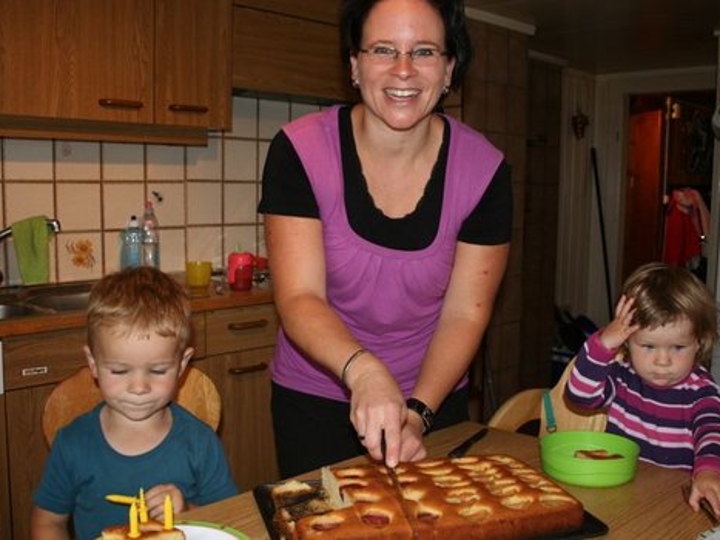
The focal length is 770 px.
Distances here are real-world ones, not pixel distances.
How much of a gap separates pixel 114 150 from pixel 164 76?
39 cm

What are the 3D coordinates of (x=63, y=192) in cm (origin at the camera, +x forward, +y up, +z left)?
(282, 28, 107)

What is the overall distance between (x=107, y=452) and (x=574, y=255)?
5014mm

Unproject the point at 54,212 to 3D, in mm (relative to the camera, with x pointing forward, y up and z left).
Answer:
(2808, 208, 1095)

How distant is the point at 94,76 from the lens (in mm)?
2544

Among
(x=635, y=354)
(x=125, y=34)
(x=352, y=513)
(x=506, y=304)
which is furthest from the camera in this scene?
(x=506, y=304)

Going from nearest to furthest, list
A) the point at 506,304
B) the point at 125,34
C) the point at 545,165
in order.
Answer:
1. the point at 125,34
2. the point at 506,304
3. the point at 545,165

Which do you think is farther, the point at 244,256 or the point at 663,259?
the point at 663,259

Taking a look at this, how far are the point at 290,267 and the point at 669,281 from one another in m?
0.76

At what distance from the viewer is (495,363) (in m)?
4.36

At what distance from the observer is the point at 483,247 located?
1378 mm

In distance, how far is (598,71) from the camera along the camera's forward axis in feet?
18.8

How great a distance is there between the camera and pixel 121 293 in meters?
1.28

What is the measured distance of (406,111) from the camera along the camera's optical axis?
129 centimetres

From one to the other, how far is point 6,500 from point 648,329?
179 centimetres

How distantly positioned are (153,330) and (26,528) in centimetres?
134

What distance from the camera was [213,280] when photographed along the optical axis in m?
3.17

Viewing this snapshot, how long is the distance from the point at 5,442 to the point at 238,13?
1.71 m

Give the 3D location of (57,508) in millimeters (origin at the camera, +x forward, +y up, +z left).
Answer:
(1251, -381, 483)

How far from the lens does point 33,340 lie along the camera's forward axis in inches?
87.1

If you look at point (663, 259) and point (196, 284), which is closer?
point (196, 284)

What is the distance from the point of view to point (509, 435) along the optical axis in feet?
4.52

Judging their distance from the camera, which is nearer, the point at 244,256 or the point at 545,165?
the point at 244,256
